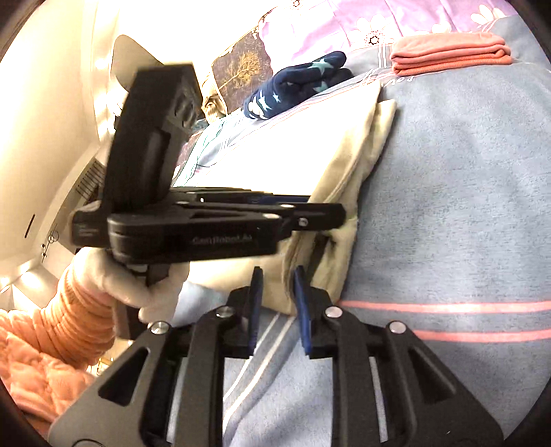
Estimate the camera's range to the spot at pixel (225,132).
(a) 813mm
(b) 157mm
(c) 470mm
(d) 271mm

(a)

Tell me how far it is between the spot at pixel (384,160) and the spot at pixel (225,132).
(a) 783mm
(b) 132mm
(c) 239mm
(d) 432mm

(a)

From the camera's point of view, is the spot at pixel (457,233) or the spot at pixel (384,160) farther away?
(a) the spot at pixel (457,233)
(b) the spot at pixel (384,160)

(b)

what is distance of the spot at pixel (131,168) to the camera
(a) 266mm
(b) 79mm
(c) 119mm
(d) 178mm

(b)

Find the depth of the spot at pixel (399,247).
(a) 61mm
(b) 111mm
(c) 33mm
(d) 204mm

(b)

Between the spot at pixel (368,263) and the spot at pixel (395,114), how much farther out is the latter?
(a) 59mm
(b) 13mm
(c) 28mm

(a)

